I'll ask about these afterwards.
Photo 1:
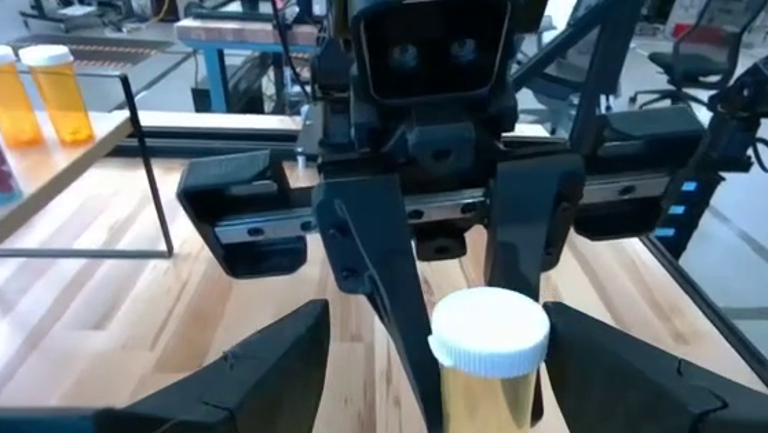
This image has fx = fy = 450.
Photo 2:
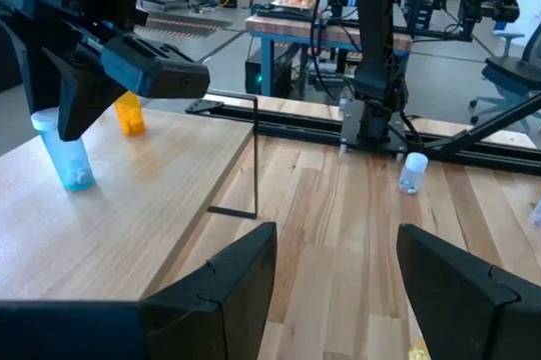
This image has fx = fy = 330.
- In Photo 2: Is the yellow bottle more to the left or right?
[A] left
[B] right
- A
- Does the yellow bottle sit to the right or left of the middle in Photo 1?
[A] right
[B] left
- B
